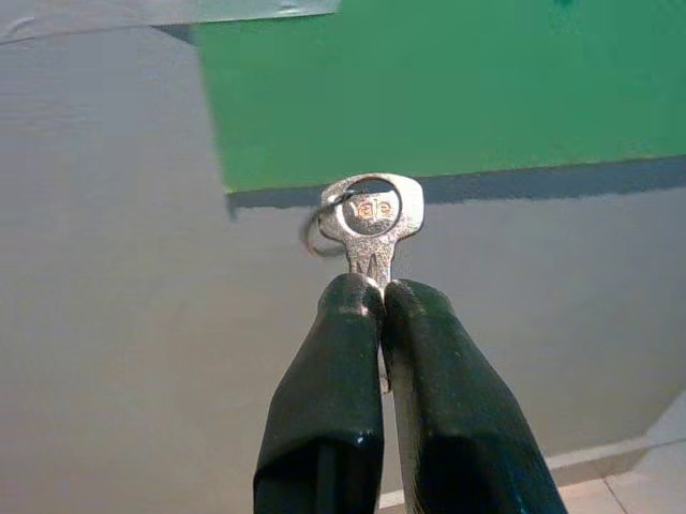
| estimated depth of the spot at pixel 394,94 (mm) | 254 |
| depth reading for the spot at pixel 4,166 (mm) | 237 |
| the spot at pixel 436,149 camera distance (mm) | 282 |
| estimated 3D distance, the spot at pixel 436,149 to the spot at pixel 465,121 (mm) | 25 |
